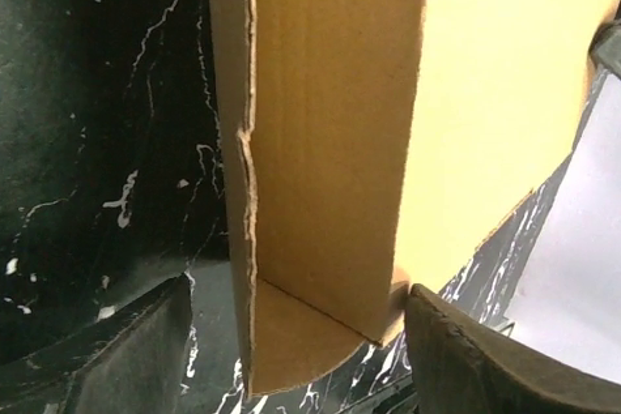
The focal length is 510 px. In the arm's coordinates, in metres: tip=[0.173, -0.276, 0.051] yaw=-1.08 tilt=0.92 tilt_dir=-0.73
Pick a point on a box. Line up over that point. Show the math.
Box: pixel (402, 52)
Where the gripper would land: (207, 247)
Error right in the image ≈ 0.009 m
Error up in the image ≈ 0.071 m
Image right, in the arm's axes = (cos(yaw), sin(yaw)) = (cos(-1.08), sin(-1.08)) = (0.471, -0.882)
Image up, in the arm's axes = (-sin(yaw), cos(yaw)) = (0.882, 0.471)
Move = error right × image right + error up × image up = 0.009 × (0.471, -0.882) + 0.071 × (0.882, 0.471) = (0.067, 0.026) m
Goal = tip + move = (0.173, -0.276) + (0.067, 0.026) = (0.240, -0.250) m
Length of the move = √(0.067² + 0.026²) = 0.072 m
Lined up to begin with (within 0.02 m)? 0.072 ≥ 0.02, so no
